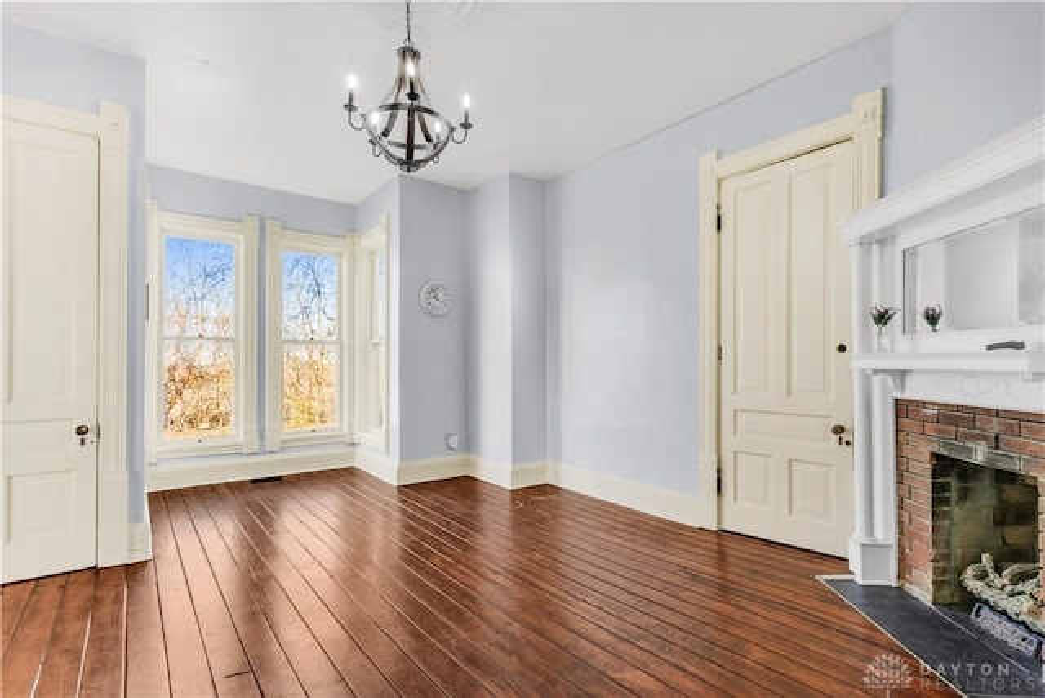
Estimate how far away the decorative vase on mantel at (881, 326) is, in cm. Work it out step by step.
Edges: (892, 306), (874, 350)
True size ≈ 25.1 cm
Size in the image = √((892 - 874)² + (350 - 306)²) = 48 px
Focal length ≈ 530 px
Distance = focal length · true size / size in the image = 530 · 25.1 / 48 = 277.1 cm
